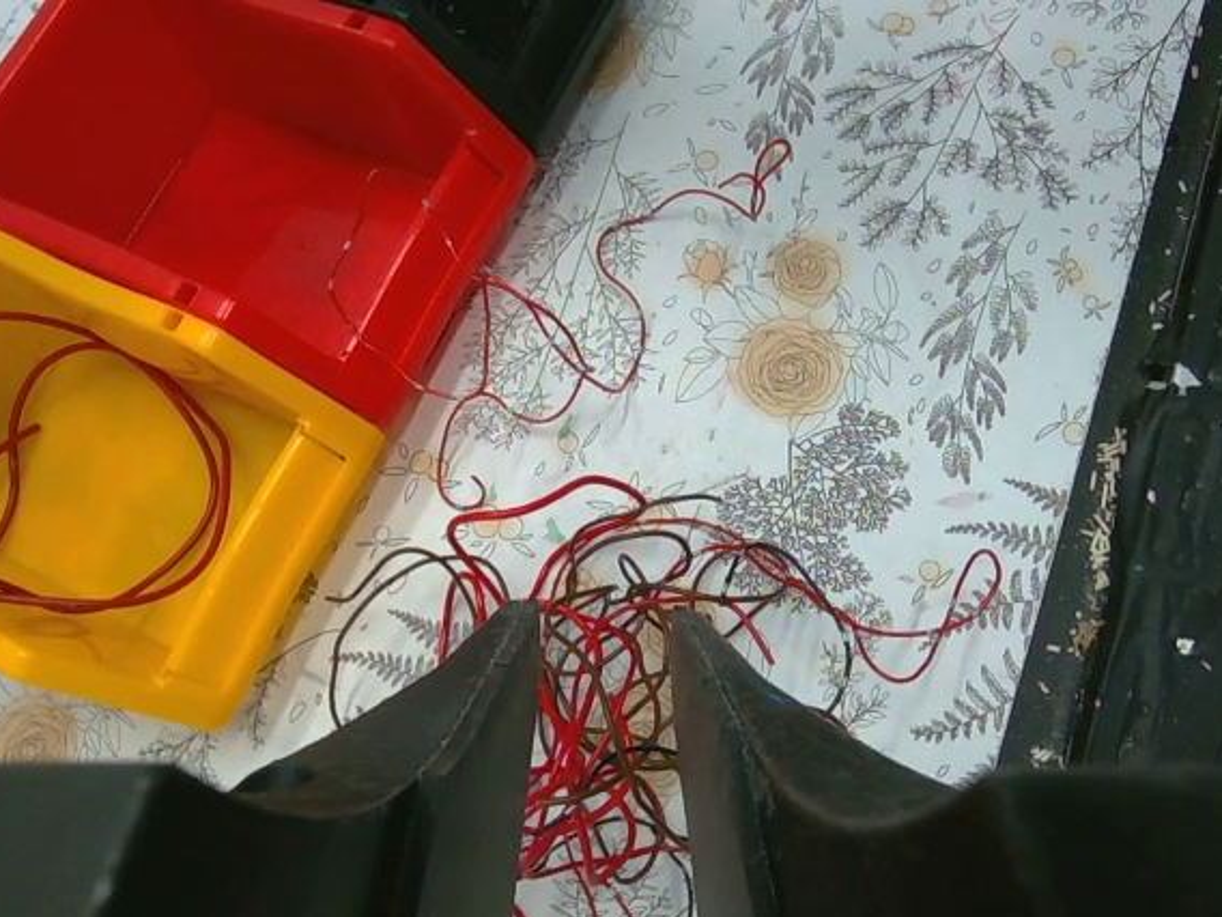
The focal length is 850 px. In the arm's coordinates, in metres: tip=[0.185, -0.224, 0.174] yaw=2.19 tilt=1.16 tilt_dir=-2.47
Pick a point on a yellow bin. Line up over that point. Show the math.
Yellow bin: at (115, 472)
Going straight down, the gripper lands at: (660, 695)
Gap right in the picture: about -0.223 m
Gap up in the picture: about 0.089 m
Picture right, in the arm's axes = (cos(yaw), sin(yaw)) = (cos(2.19), sin(2.19)) = (-0.580, 0.814)
Picture up, in the arm's axes = (-sin(yaw), cos(yaw)) = (-0.814, -0.580)
Move = gap right * picture right + gap up * picture up = -0.223 * (-0.580, 0.814) + 0.089 * (-0.814, -0.580) = (0.057, -0.233) m
Goal = tip + move = (0.185, -0.224) + (0.057, -0.233) = (0.242, -0.457) m
Distance to move = sqrt(0.057^2 + (-0.233)^2) = 0.240 m
Lined up before moving (within 0.02 m)? 0.240 >= 0.02, so no
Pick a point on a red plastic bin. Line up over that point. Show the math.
Red plastic bin: at (272, 166)
Going straight down, the gripper lands at: (660, 695)
Gap right in the picture: about -0.169 m
Gap up in the picture: about 0.228 m
Picture right, in the arm's axes = (cos(yaw), sin(yaw)) = (cos(2.19), sin(2.19)) = (-0.580, 0.814)
Picture up, in the arm's axes = (-sin(yaw), cos(yaw)) = (-0.814, -0.580)
Move = gap right * picture right + gap up * picture up = -0.169 * (-0.580, 0.814) + 0.228 * (-0.814, -0.580) = (-0.088, -0.270) m
Goal = tip + move = (0.185, -0.224) + (-0.088, -0.270) = (0.097, -0.494) m
Distance to move = sqrt((-0.088)^2 + (-0.270)^2) = 0.284 m
Lined up before moving (within 0.02 m)? 0.284 >= 0.02, so no
